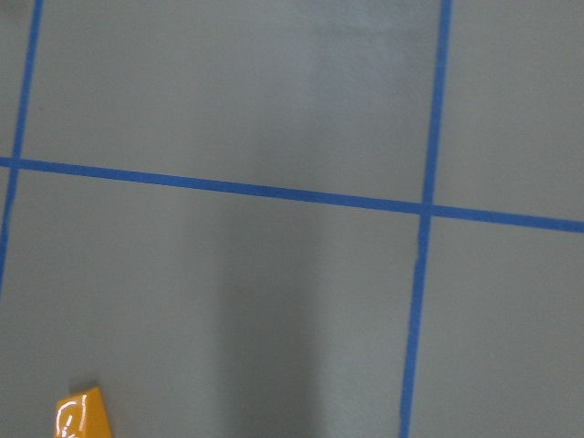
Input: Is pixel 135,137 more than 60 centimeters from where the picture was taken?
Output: no
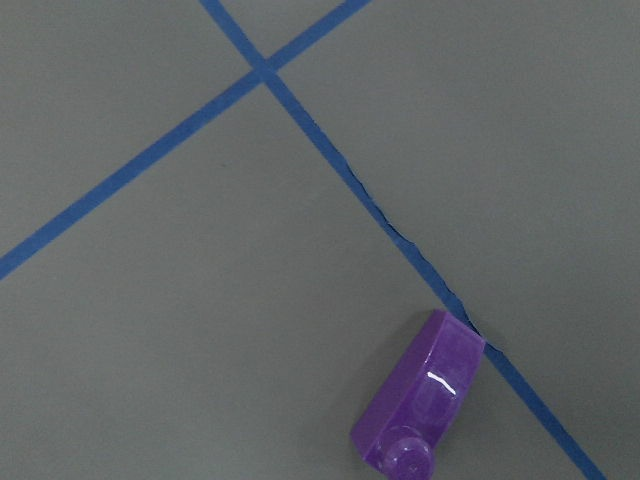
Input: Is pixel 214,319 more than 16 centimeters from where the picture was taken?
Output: yes
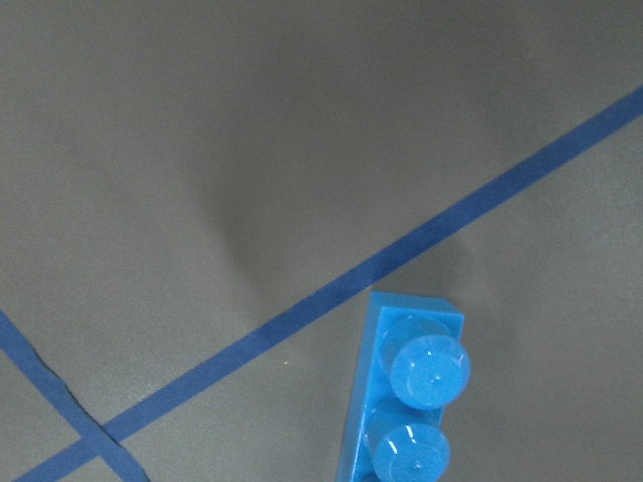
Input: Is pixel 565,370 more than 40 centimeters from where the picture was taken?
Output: no
